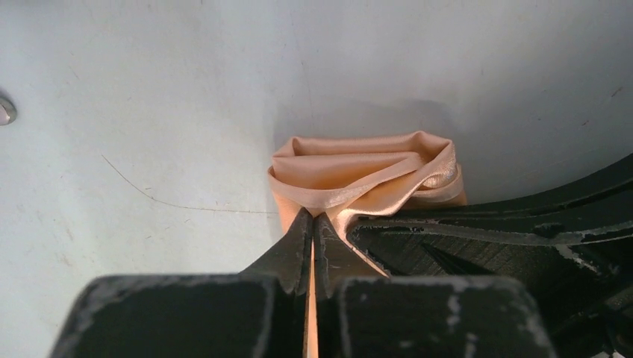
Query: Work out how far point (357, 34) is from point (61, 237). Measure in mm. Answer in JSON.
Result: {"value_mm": 236}
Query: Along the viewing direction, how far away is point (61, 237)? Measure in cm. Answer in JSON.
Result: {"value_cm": 22.1}
